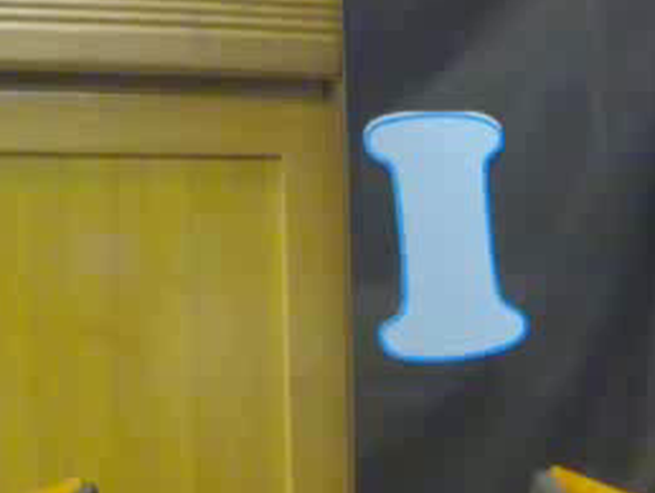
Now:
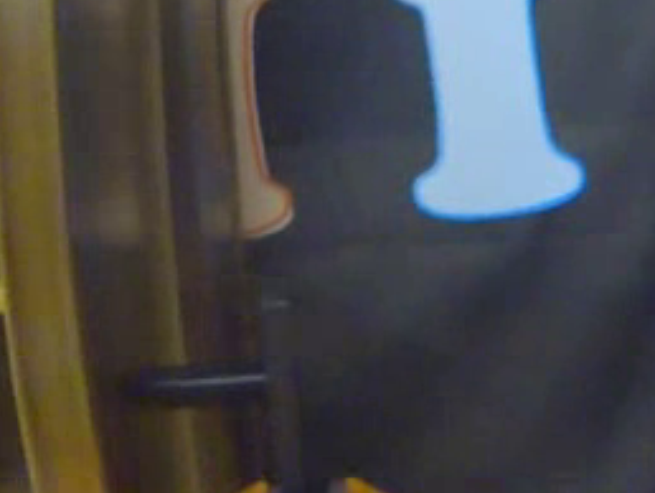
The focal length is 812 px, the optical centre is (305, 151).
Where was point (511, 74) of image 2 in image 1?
[468, 233]
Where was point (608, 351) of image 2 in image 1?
[527, 473]
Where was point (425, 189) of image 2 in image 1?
[389, 334]
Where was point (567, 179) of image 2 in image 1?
[512, 328]
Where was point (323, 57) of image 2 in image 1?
hidden
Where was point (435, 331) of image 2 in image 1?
[385, 459]
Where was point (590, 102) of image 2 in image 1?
[527, 257]
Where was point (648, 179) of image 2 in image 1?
[574, 326]
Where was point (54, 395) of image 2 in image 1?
moved
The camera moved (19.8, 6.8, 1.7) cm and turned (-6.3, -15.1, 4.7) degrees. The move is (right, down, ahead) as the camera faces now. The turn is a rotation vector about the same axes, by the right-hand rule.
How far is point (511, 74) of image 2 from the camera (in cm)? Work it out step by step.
Match in image 1: (468, 233)
Lens distortion: too large to triangulate
Depth: about 79.0 cm
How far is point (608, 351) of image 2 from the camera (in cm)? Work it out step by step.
Match in image 1: (527, 473)
Lens distortion: too large to triangulate
Depth: about 79.3 cm
